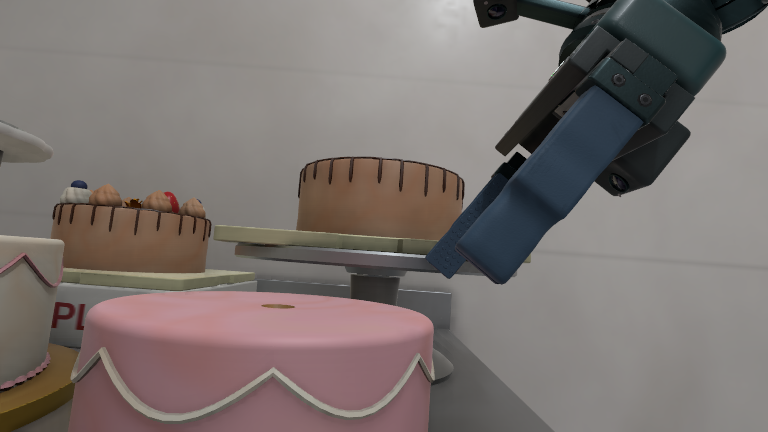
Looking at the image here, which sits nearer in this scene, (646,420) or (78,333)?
(78,333)

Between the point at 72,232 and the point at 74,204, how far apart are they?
0.03m

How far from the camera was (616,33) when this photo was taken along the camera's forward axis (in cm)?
15.7

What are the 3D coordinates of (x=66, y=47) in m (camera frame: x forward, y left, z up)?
(0.726, 0.576, 0.305)

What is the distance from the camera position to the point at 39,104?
71.3cm

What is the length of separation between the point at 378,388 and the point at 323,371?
0.074 ft

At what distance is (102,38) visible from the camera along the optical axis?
0.73m

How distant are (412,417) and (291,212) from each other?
578 mm

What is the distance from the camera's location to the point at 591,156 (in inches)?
5.31

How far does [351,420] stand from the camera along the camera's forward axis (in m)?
0.13

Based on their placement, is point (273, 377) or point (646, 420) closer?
point (273, 377)

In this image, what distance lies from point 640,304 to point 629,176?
24.16 inches

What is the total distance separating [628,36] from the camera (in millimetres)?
156

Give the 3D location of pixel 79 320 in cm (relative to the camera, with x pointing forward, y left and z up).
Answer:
(38.2, 29.1, -10.0)

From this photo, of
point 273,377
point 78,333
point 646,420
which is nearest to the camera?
point 273,377

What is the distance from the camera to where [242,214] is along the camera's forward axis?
696 mm

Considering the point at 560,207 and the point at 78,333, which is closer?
the point at 560,207

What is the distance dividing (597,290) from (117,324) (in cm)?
72.6

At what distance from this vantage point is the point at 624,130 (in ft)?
0.45

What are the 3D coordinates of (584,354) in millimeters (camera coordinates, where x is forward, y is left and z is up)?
(676, -339, -234)

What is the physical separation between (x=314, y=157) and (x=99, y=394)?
1.983 ft

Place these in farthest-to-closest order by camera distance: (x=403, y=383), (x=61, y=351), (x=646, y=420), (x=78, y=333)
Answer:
(x=646, y=420) > (x=78, y=333) > (x=61, y=351) > (x=403, y=383)

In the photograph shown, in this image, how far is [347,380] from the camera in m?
0.13
